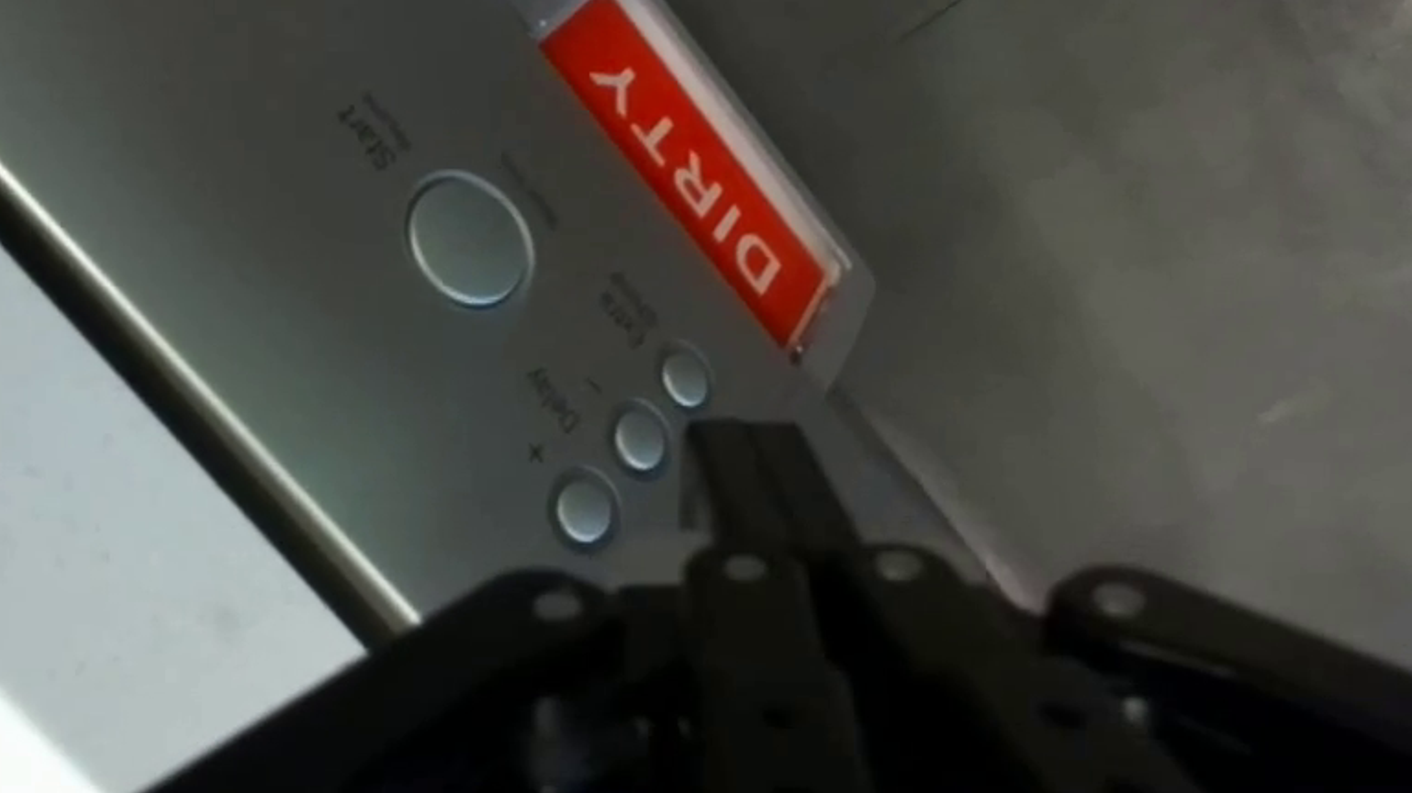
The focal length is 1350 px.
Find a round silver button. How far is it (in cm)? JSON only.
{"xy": [469, 241], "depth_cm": 20.5}
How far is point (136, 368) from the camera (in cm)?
17.3
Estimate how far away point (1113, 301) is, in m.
0.93
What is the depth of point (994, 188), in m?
0.91
